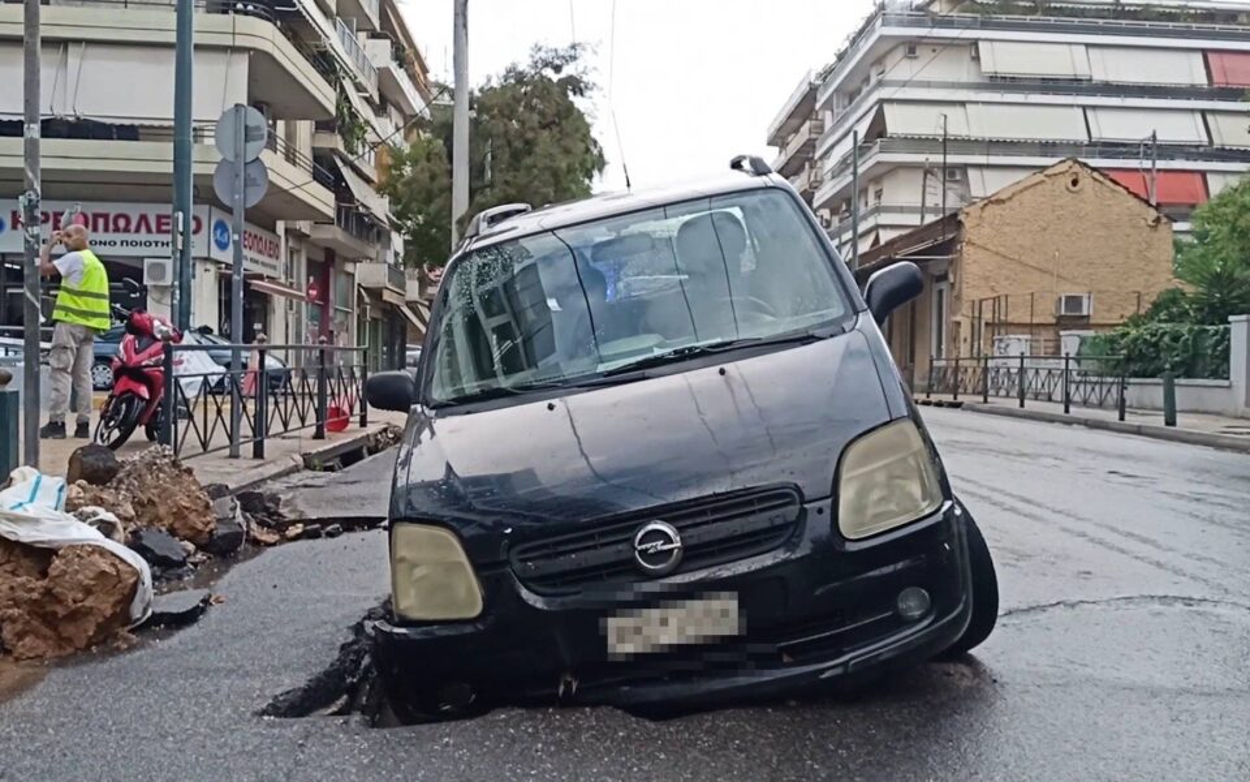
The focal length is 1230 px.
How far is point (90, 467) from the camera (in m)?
6.805
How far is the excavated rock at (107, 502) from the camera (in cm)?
645.3
